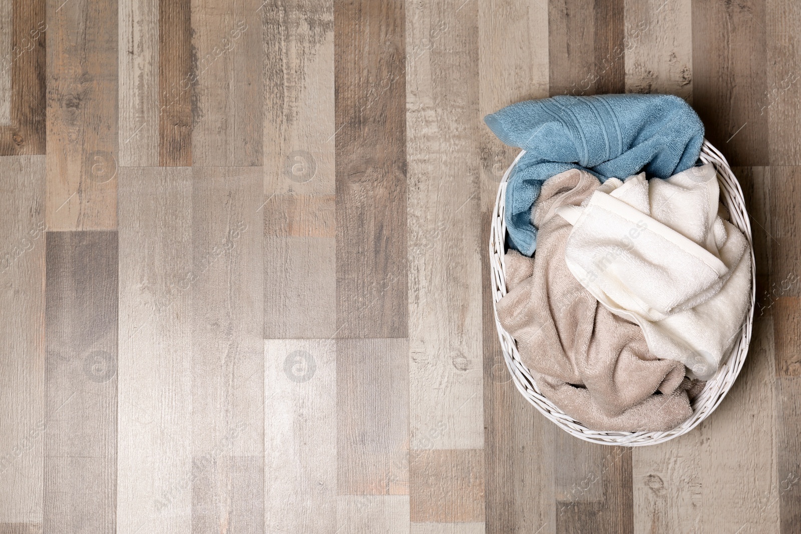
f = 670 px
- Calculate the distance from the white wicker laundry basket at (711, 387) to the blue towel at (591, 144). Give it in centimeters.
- Approximately 39.4 cm.
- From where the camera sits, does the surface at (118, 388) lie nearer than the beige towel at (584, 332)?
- no
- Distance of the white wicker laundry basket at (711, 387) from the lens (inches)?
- It's roughly 38.6 in from the lens.
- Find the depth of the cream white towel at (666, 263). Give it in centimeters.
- The depth is 90.8 cm.
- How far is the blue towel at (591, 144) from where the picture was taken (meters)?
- It's about 0.975 m away.
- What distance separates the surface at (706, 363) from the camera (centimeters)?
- Maybe 91.1 cm.
